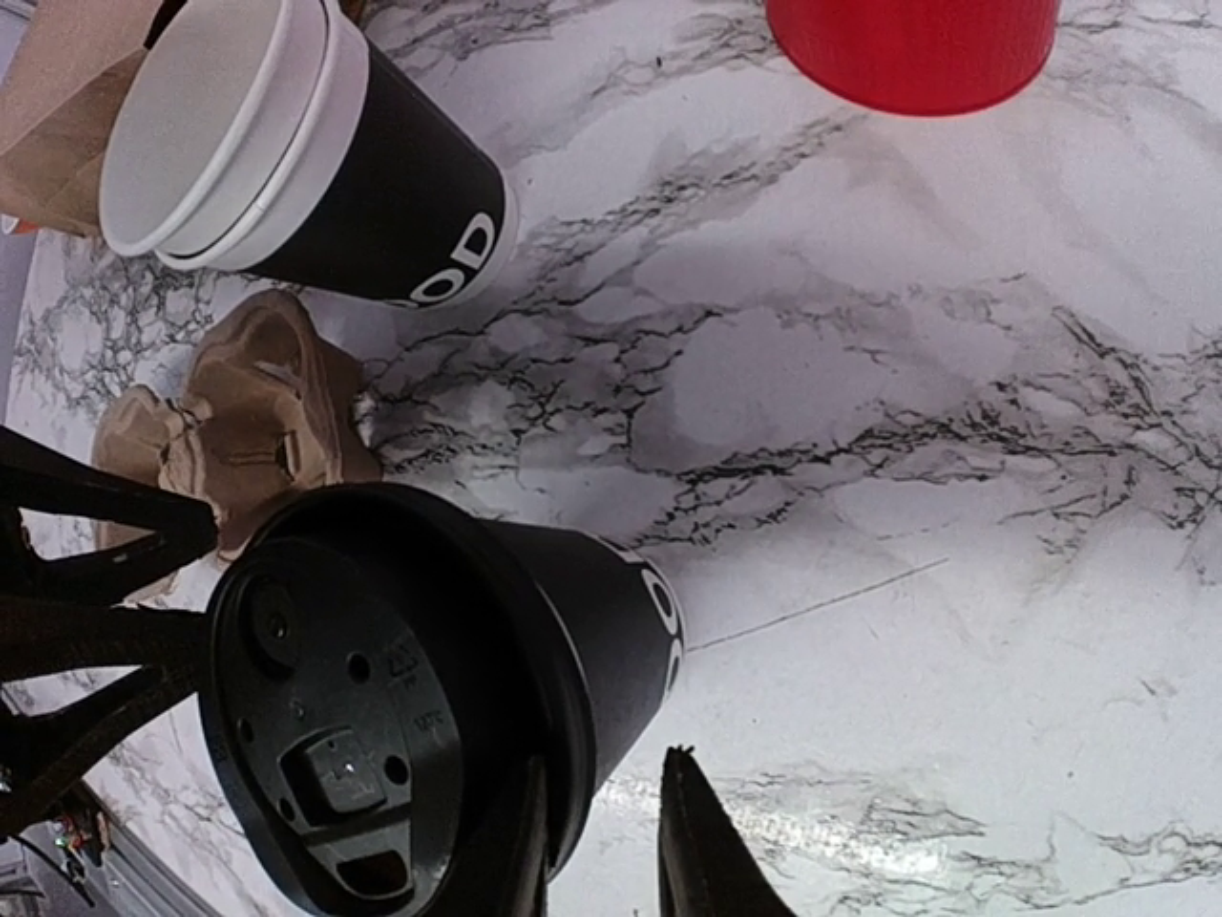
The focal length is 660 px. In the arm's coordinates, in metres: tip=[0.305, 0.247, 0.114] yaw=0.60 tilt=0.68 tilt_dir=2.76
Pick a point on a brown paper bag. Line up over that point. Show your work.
Brown paper bag: pixel (79, 58)
Going straight down, the gripper lands at: (602, 787)
Gap right in the image ~ -0.267 m
Gap up in the image ~ 0.259 m
Image right, in the arm's axes = (cos(yaw), sin(yaw)) = (cos(0.60), sin(0.60)) = (0.825, 0.565)
Image up, in the arm's axes = (-sin(yaw), cos(yaw)) = (-0.565, 0.825)
Move = gap right * image right + gap up * image up = -0.267 * (0.825, 0.565) + 0.259 * (-0.565, 0.825) = (-0.367, 0.063) m
Target = tip + move = (0.305, 0.247) + (-0.367, 0.063) = (-0.062, 0.310) m
Distance to move = sqrt((-0.367)**2 + 0.063**2) = 0.372 m
Lined up to begin with (within 0.02 m)? 0.372 >= 0.02, so no
